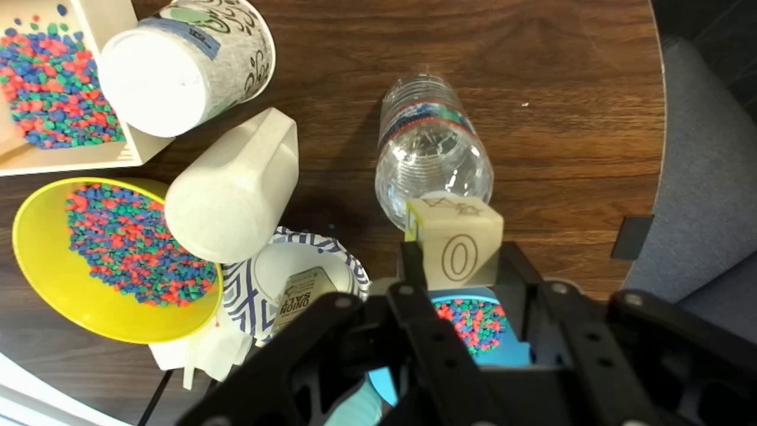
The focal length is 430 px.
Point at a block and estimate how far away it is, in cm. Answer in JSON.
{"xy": [459, 245], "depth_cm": 15.8}
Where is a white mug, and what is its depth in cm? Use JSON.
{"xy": [233, 189], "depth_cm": 29.4}
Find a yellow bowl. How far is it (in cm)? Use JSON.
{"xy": [118, 260], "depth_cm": 42.7}
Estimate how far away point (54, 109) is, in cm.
35.9
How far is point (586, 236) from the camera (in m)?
0.425
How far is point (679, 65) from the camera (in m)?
1.008
